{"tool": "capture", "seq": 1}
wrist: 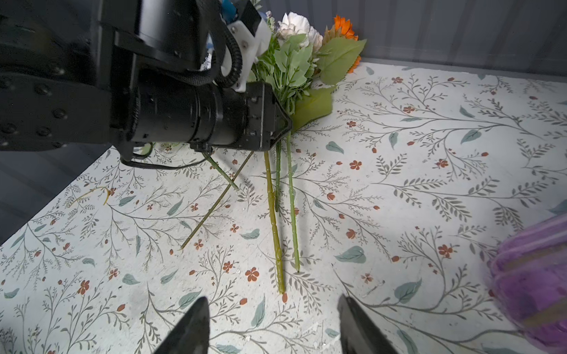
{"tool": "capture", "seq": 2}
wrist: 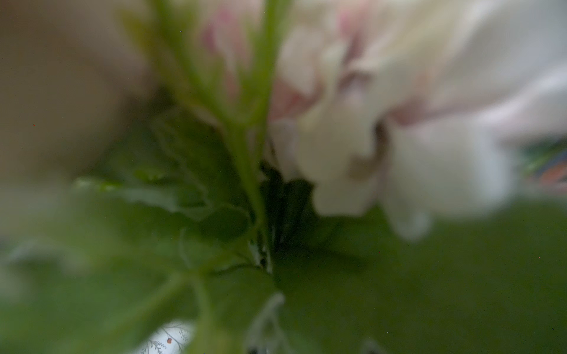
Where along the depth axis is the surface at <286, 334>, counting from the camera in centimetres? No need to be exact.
6 centimeters
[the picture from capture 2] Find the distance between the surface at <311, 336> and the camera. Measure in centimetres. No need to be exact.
5 centimeters
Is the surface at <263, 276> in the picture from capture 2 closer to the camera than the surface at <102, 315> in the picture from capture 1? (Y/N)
Y
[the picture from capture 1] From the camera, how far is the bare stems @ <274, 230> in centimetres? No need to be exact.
29 centimeters
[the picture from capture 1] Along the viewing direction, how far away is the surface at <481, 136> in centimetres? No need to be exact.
32 centimeters
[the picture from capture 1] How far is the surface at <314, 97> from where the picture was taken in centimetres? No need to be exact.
42 centimeters
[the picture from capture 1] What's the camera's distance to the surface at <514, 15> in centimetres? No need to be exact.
35 centimeters
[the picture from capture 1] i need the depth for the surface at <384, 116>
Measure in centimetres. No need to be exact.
38 centimeters
